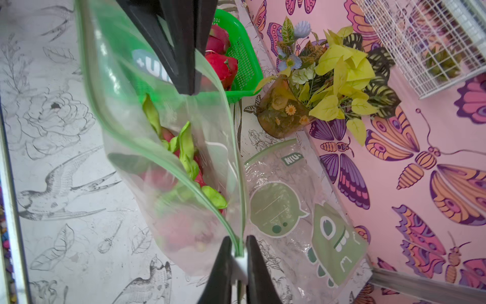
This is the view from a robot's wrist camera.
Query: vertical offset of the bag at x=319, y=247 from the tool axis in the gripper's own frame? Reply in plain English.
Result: For the arm to point straight at the bag at x=319, y=247, its up/down shift in the gripper frame is 22.3 cm down.
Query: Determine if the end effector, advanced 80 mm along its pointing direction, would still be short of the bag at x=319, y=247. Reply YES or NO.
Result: YES
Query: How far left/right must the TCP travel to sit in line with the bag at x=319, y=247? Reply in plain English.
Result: Seen from the wrist camera, the bag at x=319, y=247 is offset from the fingertips by 15.8 cm to the right.
